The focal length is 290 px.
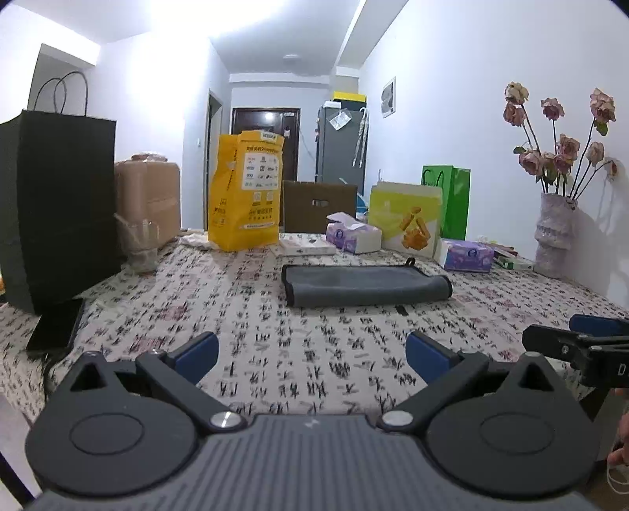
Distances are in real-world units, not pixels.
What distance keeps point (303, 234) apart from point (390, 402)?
2.466 ft

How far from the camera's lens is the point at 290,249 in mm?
708

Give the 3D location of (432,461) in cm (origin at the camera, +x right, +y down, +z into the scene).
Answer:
(2.3, 3.9, 4.4)

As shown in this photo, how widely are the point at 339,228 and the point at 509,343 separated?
55.1 centimetres

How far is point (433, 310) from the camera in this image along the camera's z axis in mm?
443

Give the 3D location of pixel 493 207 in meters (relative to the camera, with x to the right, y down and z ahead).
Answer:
(0.772, -0.233, 1.067)

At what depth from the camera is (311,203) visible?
1498 millimetres

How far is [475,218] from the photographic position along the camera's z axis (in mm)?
1214

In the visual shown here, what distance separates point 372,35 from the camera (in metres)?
2.37

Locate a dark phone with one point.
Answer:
(55,324)

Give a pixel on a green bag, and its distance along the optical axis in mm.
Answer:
(452, 201), 776 mm

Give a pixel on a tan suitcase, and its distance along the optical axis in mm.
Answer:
(148, 201), 579 mm

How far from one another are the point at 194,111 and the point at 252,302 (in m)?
3.17

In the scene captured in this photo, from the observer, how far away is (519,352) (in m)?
0.31

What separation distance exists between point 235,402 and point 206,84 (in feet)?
12.61

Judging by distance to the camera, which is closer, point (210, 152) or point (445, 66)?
point (445, 66)

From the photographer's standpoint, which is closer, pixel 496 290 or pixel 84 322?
pixel 84 322

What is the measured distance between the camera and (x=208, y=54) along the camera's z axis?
281.4cm

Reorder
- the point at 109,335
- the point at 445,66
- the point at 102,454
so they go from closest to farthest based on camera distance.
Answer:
1. the point at 102,454
2. the point at 109,335
3. the point at 445,66

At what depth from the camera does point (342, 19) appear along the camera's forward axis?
7.449 feet

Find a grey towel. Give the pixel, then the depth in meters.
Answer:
(364, 285), 0.496 meters

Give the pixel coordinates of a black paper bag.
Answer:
[55,204]

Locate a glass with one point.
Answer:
(140, 244)
